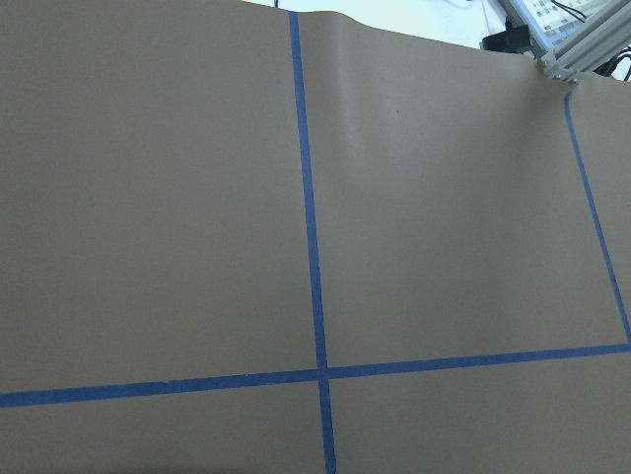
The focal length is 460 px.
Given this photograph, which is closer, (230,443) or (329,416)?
(230,443)

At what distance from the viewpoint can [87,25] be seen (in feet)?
1.41

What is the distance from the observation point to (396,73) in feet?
1.80

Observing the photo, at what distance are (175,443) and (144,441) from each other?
0.076ft

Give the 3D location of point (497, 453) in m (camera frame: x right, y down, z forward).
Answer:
(0.176, 0.208, 0.444)

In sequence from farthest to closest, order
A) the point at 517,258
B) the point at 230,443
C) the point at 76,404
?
the point at 517,258 → the point at 230,443 → the point at 76,404

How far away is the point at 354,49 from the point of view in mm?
537

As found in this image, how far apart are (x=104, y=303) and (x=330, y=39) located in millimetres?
375

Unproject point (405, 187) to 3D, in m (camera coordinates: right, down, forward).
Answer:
(0.098, -0.058, 0.503)

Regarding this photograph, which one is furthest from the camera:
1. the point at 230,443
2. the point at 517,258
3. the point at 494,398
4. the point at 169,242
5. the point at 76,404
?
the point at 517,258

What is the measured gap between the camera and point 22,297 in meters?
0.35

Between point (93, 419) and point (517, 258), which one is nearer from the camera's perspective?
point (93, 419)

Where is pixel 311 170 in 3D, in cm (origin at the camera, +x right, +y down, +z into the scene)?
(-0.5, -7.1, 46.8)

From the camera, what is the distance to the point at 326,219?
457 mm

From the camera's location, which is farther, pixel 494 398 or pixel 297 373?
pixel 494 398

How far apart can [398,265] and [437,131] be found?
0.593ft

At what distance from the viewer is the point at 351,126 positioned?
502mm

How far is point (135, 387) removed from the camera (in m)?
0.35

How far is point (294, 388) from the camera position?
0.40 meters

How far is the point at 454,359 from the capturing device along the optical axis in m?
0.46

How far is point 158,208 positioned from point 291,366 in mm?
181

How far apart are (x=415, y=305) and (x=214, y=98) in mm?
288

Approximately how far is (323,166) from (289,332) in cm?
17.4
